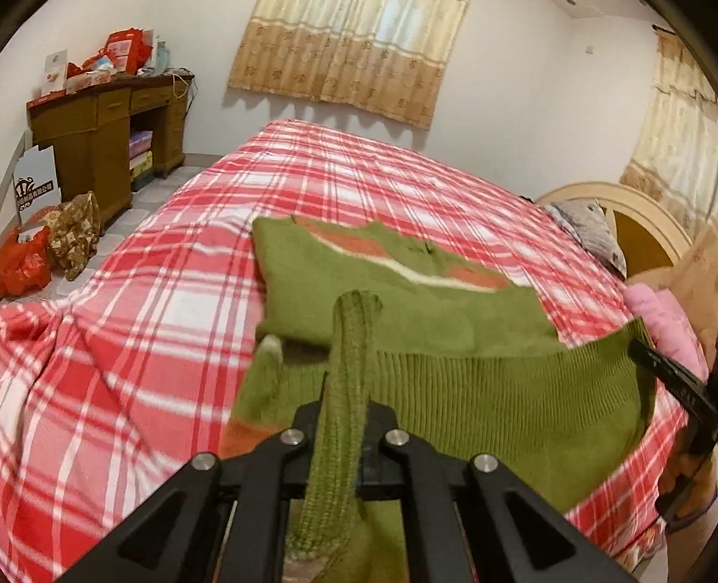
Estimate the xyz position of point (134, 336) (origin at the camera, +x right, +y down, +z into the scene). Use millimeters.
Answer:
(-158, 29, 156)

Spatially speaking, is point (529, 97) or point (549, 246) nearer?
point (549, 246)

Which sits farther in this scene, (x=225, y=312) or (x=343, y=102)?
(x=343, y=102)

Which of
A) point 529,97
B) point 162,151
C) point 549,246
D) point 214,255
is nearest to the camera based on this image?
point 214,255

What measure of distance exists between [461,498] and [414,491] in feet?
0.064

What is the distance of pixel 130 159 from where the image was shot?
1096 mm

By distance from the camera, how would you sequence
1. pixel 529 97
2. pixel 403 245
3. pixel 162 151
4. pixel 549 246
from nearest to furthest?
1. pixel 403 245
2. pixel 549 246
3. pixel 162 151
4. pixel 529 97

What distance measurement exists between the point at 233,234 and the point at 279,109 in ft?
6.222

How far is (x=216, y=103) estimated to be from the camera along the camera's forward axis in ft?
5.030

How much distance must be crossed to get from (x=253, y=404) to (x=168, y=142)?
201.6 cm

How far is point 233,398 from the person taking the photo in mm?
155

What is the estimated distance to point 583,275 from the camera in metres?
0.708

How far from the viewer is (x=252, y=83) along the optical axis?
1.461 metres

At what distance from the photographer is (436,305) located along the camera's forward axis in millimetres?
281

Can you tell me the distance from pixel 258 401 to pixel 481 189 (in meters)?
1.187

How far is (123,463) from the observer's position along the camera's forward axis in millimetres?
98

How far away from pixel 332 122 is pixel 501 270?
70.95 inches

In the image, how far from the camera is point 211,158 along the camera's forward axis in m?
1.769

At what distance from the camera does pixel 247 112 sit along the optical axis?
1629 mm

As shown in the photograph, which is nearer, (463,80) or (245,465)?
(245,465)

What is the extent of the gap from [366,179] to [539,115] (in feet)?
7.477

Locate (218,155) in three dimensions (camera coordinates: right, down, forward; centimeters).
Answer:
(-101.9, -102.7, 178.1)

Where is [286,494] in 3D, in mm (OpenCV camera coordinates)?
(-18, 53, 60)
